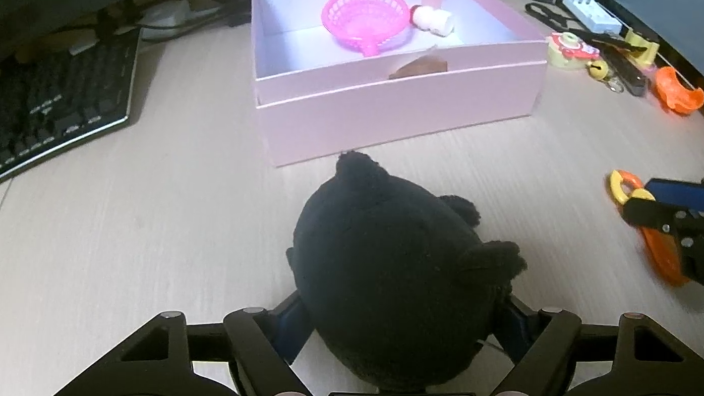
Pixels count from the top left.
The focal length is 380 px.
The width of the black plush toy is 72 millimeters.
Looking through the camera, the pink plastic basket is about 324 millimeters away.
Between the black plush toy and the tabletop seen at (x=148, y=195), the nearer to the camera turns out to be the black plush toy.
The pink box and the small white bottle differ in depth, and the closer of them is the pink box.
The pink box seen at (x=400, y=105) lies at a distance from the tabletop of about 185 millimeters.
